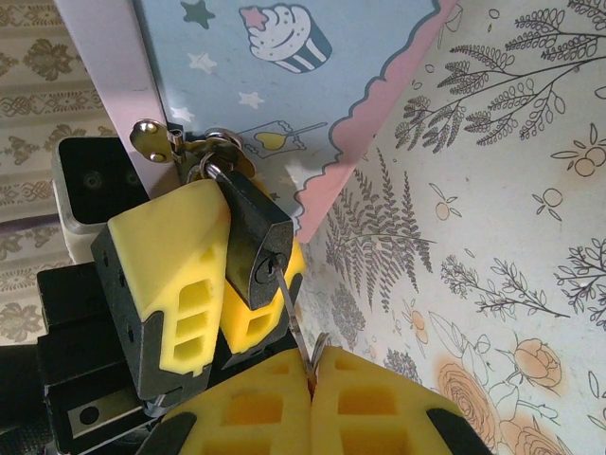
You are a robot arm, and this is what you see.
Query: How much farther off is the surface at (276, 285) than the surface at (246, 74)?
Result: about 1.0 inches
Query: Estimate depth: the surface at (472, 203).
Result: about 5.4 inches
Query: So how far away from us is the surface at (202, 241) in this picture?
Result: about 4.0 inches
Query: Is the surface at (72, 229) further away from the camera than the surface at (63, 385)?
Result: yes
